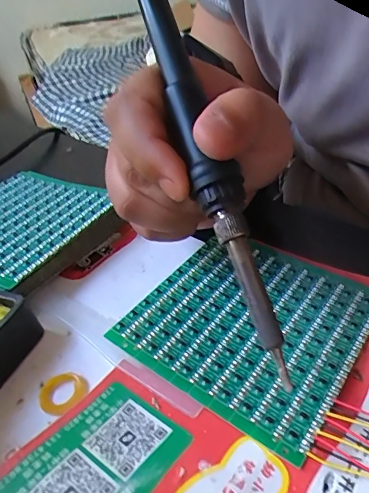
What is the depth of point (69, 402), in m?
0.18
